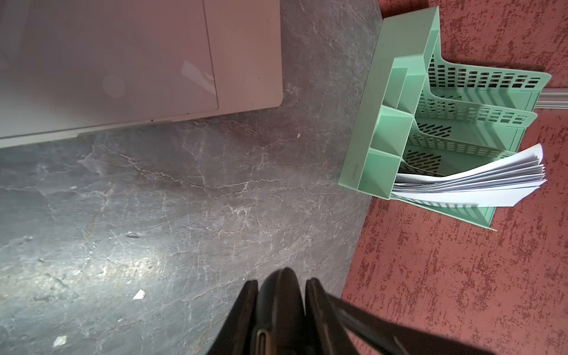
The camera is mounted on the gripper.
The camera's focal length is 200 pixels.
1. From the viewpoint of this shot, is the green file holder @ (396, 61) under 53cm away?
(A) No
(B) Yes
B
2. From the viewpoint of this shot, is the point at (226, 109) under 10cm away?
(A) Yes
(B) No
B
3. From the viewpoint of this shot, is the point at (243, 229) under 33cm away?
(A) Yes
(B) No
A
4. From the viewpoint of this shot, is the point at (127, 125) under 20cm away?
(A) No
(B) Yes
B
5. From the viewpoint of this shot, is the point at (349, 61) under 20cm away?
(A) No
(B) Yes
A
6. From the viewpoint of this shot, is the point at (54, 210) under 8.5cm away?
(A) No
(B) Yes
A
